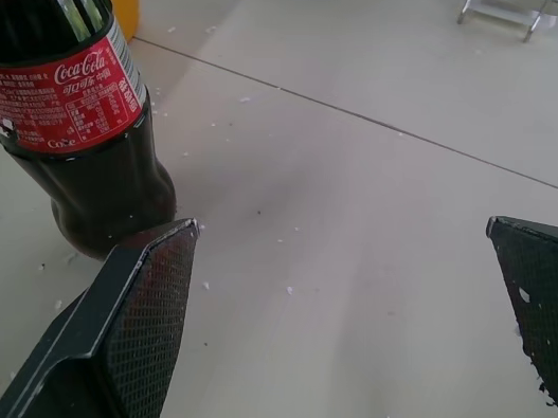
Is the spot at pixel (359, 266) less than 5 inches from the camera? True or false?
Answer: false
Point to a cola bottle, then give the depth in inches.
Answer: (65, 116), 5.3 inches
